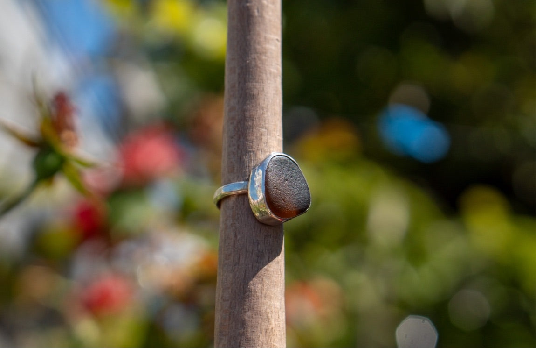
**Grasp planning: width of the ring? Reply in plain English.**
It's about 22 mm across.

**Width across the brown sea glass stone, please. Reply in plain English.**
10 mm

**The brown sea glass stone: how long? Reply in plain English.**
It comes to about 15 mm.

